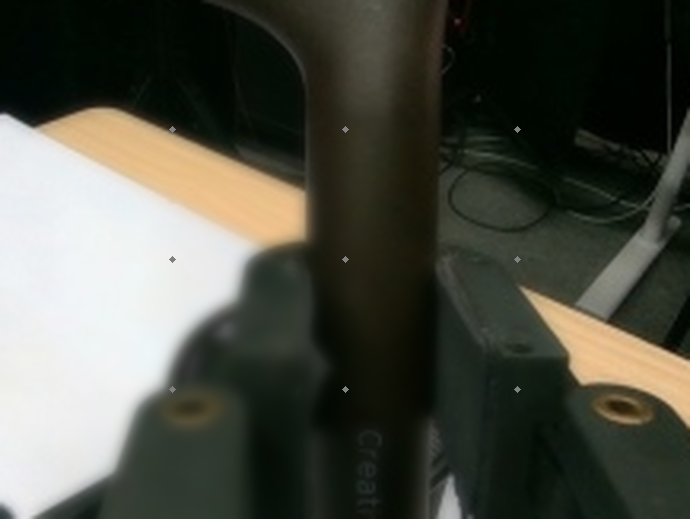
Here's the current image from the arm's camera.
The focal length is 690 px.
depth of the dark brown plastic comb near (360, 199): 79 millimetres
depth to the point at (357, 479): 85 millimetres
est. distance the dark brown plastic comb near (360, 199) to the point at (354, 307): 13 millimetres
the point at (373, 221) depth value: 79 millimetres
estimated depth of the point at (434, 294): 84 millimetres
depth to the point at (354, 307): 81 millimetres
